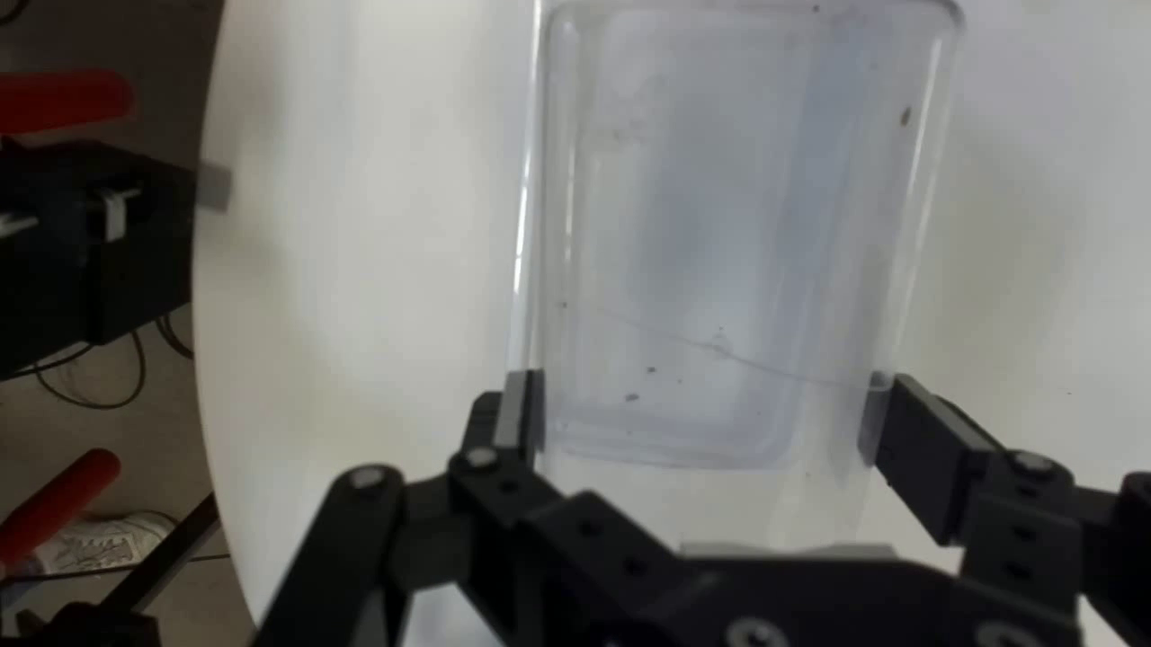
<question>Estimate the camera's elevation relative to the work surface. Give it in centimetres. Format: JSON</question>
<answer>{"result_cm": 22.0}</answer>
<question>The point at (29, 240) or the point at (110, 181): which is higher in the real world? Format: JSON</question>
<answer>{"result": "point at (29, 240)"}</answer>
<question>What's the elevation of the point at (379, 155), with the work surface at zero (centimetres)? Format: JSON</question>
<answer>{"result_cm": 0.0}</answer>
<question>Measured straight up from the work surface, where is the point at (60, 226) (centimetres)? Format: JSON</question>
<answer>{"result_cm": 5.7}</answer>
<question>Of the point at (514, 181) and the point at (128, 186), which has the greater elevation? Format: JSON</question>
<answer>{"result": "point at (128, 186)"}</answer>
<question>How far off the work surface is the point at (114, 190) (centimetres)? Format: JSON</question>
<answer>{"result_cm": 3.8}</answer>
